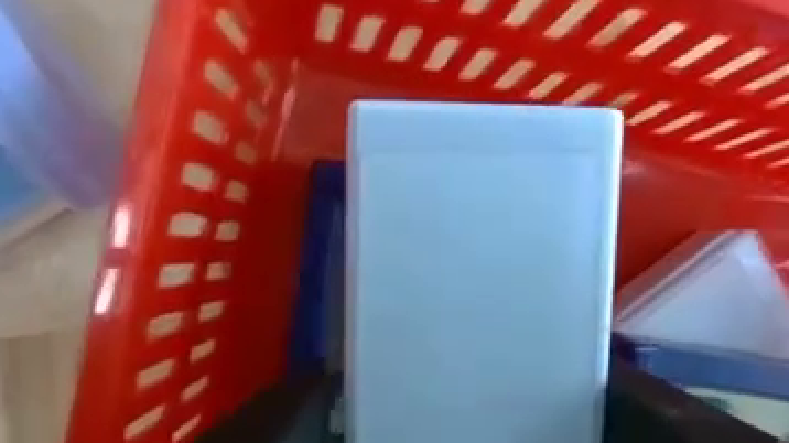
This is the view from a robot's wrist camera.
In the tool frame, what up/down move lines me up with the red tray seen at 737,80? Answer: Up: 4.4 centimetres.
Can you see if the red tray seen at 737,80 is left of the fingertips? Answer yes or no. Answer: No.
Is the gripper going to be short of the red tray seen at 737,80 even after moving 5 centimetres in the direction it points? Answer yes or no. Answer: No.
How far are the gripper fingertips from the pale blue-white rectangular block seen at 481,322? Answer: 1.8 centimetres.
